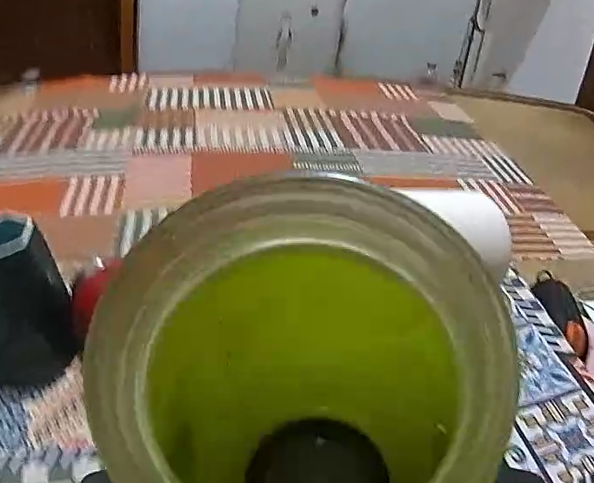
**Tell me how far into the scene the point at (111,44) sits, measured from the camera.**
252.7 cm.

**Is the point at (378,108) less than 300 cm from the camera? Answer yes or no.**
Yes.

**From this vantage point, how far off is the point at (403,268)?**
7.8 cm.

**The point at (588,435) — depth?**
29.2 cm.

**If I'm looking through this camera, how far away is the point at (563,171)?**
113.4 cm.

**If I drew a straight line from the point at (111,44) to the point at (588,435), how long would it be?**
276.3 cm.

